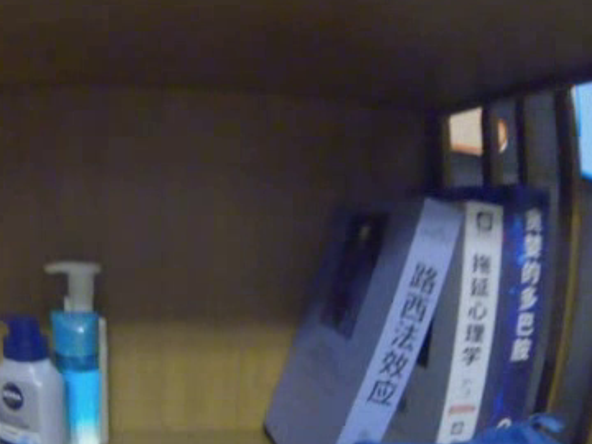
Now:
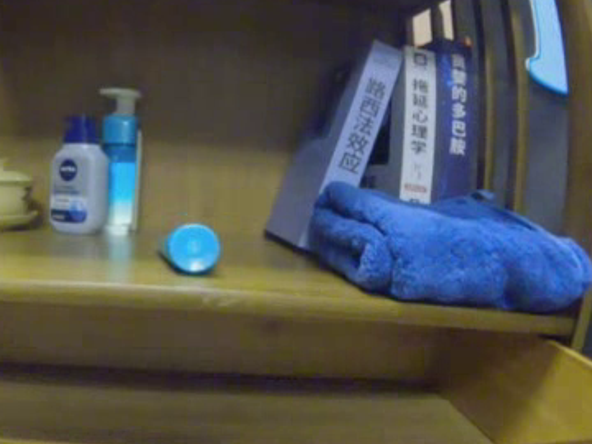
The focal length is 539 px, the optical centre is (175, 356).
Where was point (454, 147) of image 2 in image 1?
[516, 351]
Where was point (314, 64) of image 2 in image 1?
[322, 194]
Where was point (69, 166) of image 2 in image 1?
[14, 393]
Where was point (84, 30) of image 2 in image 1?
[19, 165]
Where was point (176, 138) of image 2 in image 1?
[149, 317]
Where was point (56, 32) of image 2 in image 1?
out of view
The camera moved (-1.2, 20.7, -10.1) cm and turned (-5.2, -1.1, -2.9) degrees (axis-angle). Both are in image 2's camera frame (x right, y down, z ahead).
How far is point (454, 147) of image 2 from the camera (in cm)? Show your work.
In image 1: (516, 351)
Lens distortion: too large to triangulate
Estimated depth ≈ 42.6 cm
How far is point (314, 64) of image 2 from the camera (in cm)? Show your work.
In image 1: (322, 194)
Lens distortion: too large to triangulate
Estimated depth ≈ 55.9 cm
